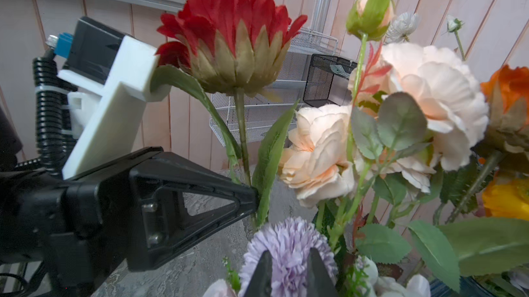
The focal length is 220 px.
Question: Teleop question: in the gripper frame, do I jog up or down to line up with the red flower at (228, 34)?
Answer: up

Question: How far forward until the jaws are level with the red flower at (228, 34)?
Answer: ~7.5 cm

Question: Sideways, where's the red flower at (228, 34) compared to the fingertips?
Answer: left by 4.2 cm

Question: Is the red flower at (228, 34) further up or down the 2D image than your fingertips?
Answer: up

